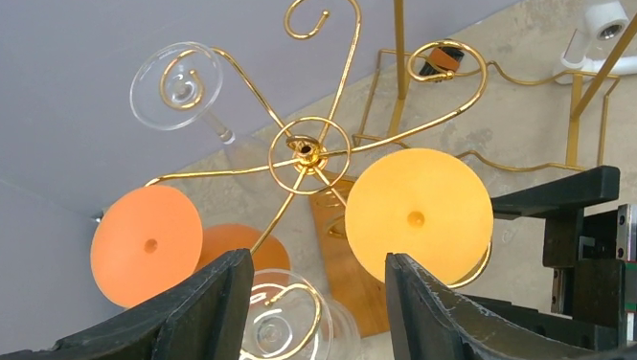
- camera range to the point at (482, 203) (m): 0.226
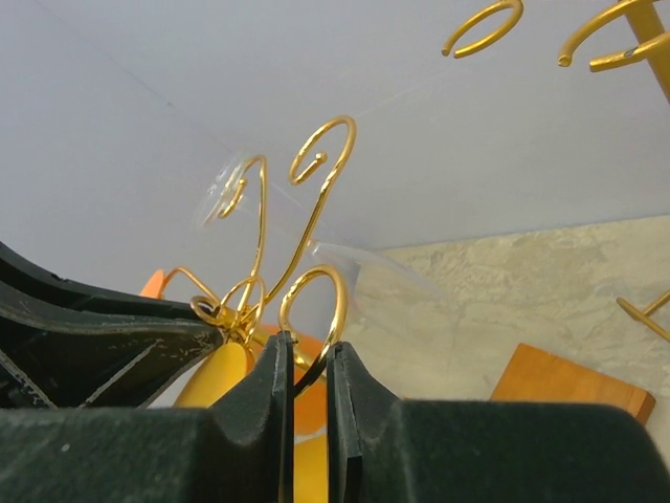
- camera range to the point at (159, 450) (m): 0.031
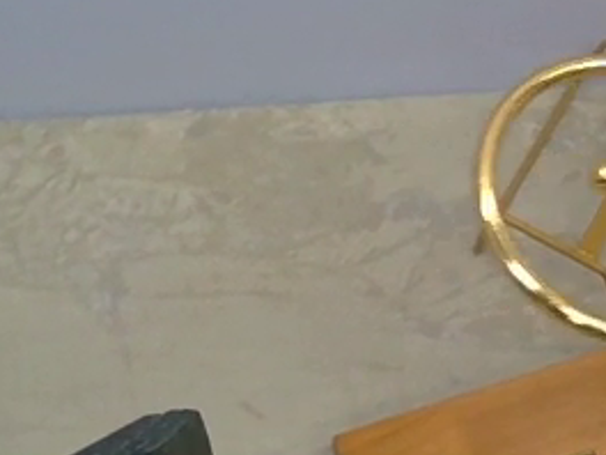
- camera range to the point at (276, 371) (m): 0.519
